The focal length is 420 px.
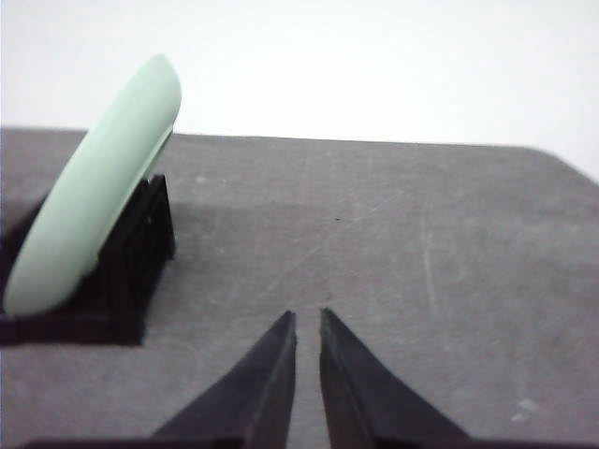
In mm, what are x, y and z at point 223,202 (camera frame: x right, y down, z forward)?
(-98, -24, 492)

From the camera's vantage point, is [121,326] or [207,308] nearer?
[121,326]

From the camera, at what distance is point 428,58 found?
0.649 metres

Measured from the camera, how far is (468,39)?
2.083ft

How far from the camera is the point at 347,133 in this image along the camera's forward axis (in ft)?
2.318

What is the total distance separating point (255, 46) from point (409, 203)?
1.130 ft

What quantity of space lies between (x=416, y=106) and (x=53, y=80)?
0.573 m

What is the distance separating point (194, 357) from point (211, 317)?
1.57 inches

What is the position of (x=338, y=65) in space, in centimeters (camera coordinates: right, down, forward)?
(4.7, -24.5, 65.7)

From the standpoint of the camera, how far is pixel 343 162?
62.2cm

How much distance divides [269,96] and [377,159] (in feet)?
0.665

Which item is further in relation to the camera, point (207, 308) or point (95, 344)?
point (207, 308)

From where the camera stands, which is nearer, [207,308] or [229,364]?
[229,364]

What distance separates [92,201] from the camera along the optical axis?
8.70 inches

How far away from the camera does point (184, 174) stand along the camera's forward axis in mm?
557

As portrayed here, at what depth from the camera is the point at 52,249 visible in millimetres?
220

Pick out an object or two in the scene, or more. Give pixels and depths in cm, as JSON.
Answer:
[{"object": "pale green plate", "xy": [94, 220], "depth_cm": 22.6}]

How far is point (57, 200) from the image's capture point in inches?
8.24
